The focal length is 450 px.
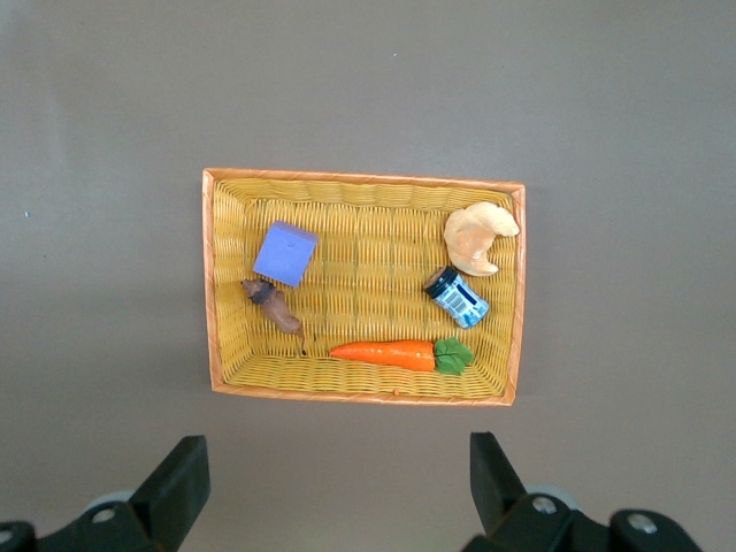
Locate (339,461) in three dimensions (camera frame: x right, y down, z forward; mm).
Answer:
(-45, 267, 643)

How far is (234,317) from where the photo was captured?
585 millimetres

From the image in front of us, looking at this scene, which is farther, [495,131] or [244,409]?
[244,409]

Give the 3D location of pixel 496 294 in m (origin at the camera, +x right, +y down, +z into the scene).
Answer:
(0.164, 0.022, 0.582)

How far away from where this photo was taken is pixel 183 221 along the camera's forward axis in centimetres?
60.3

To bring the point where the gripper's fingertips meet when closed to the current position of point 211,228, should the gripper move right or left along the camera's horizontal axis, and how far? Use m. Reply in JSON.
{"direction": "left", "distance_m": 0.182}

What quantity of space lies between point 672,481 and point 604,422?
13.9 centimetres

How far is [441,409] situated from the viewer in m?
0.634

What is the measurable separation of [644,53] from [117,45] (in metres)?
0.687

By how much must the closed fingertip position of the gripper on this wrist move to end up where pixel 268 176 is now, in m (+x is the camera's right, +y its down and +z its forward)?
(-0.110, -0.180, 0.364)

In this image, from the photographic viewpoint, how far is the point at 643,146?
0.588 metres

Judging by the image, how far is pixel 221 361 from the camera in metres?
0.567

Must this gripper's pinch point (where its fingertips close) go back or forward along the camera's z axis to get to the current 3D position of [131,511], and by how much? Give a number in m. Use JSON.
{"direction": "back", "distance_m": 0.058}

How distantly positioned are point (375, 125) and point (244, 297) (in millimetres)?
288

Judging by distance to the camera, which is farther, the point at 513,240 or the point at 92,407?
the point at 92,407

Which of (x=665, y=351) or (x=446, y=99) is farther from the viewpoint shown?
(x=665, y=351)

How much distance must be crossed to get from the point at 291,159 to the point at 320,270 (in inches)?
6.04

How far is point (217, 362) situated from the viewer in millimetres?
562

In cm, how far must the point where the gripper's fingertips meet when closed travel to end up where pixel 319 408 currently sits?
49.1

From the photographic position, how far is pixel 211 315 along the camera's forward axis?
551 millimetres

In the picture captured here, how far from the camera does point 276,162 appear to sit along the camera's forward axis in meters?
0.592

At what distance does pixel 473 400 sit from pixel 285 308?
268mm

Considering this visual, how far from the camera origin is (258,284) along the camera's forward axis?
0.547m

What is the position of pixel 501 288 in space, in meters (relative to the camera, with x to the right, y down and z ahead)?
(0.170, 0.013, 0.575)

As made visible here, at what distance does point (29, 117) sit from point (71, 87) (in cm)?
7.1
